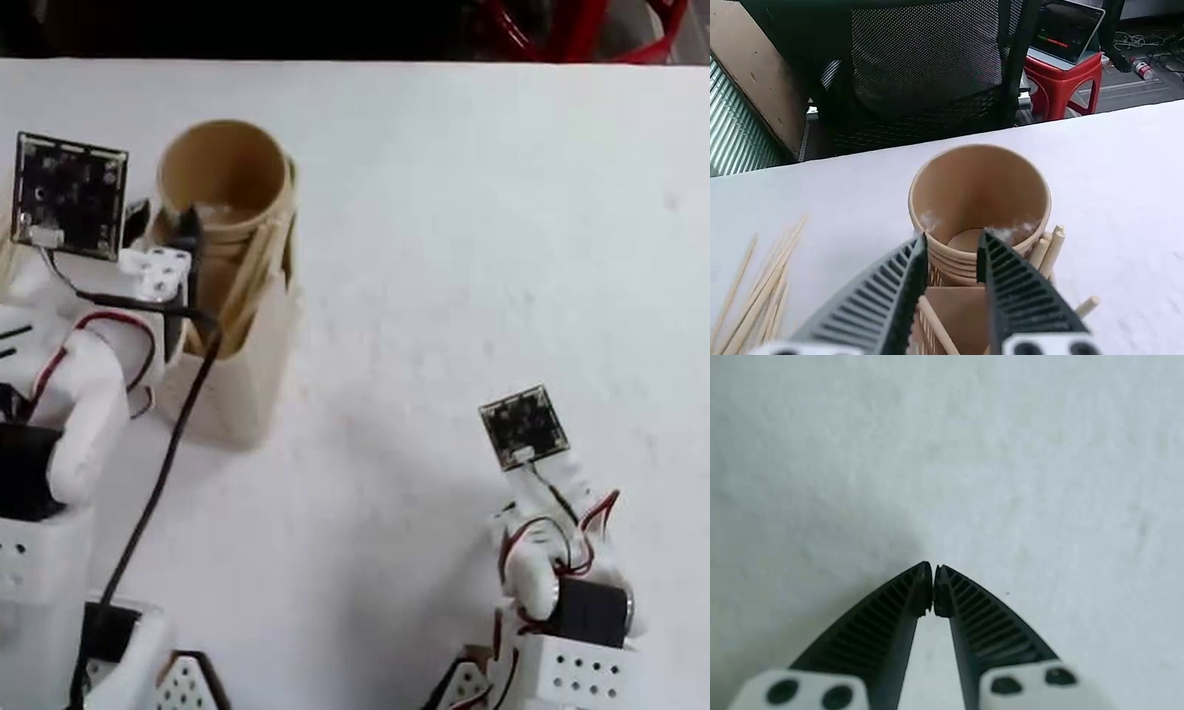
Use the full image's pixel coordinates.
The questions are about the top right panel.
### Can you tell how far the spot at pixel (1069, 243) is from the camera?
0.353 meters.

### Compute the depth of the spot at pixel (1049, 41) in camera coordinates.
1.316 meters.

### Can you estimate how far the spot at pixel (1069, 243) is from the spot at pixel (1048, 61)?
1.059 meters.

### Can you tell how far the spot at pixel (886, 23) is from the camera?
0.555 meters.

